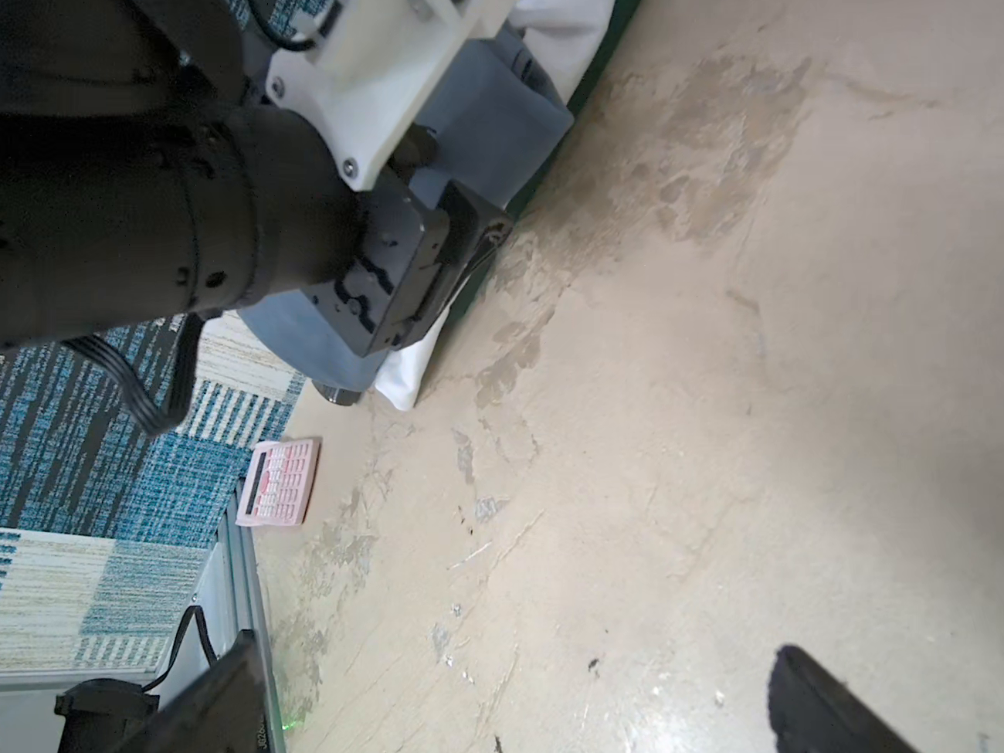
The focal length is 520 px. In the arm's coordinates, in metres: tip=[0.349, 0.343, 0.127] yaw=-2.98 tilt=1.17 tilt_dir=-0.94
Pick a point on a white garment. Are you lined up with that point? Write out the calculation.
White garment: at (564, 8)
Where the gripper would land if it went straight down: (772, 667)
Gap right in the image ~ -0.016 m
Gap up in the image ~ 0.282 m
Image right, in the arm's axes = (cos(yaw), sin(yaw)) = (cos(-2.98), sin(-2.98)) = (-0.987, -0.161)
Image up, in the arm's axes = (-sin(yaw), cos(yaw)) = (0.161, -0.987)
Move = gap right * image right + gap up * image up = -0.016 * (-0.987, -0.161) + 0.282 * (0.161, -0.987) = (0.061, -0.276) m
Goal = tip + move = (0.349, 0.343) + (0.061, -0.276) = (0.410, 0.067) m
Distance to move = sqrt(0.061**2 + (-0.276)**2) = 0.283 m
Lined up (within 0.02 m)? 0.283 >= 0.02, so no
